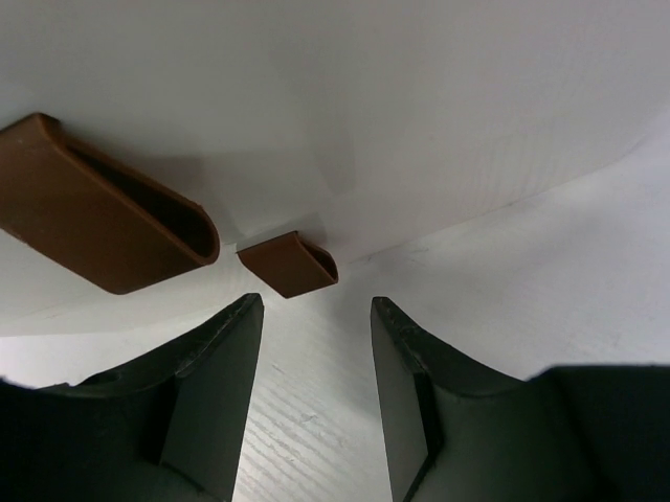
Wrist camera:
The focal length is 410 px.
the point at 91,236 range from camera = 0.062 m.
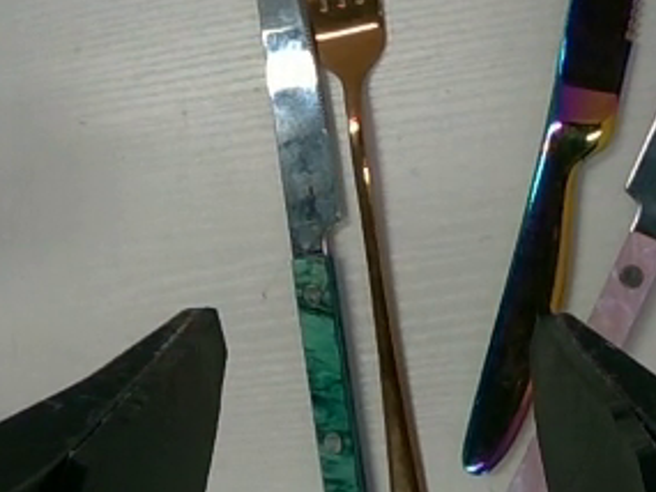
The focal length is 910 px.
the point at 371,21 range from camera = 0.275 m.
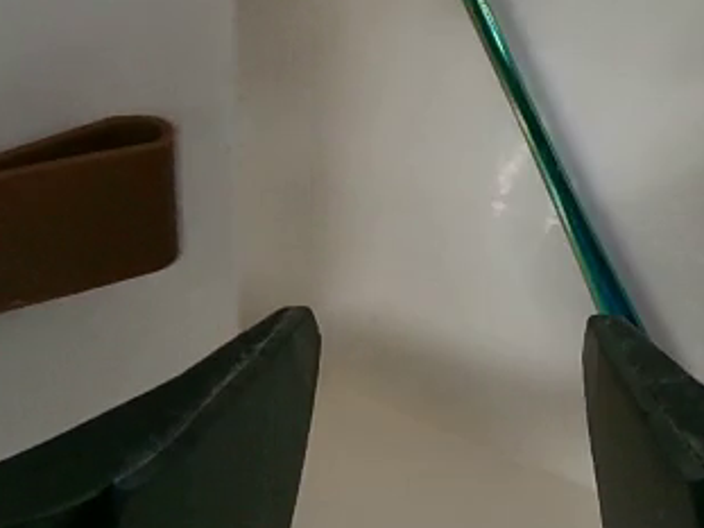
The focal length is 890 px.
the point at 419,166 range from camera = 0.229 m.
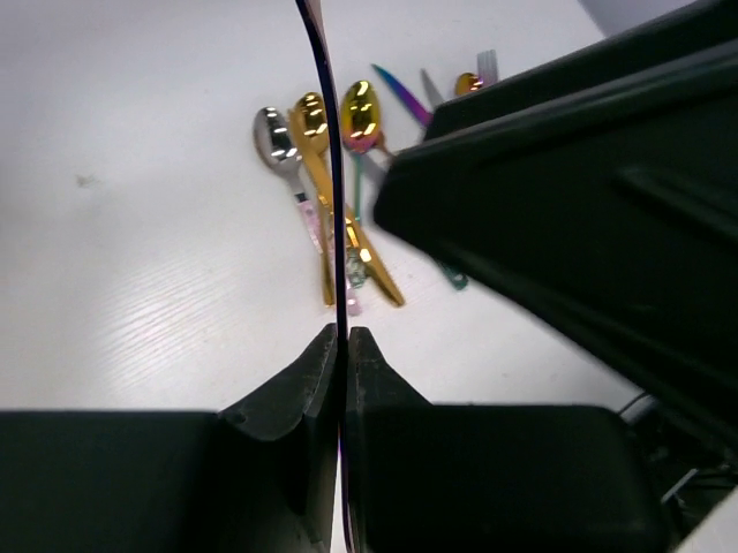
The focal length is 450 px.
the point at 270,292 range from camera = 0.401 m.
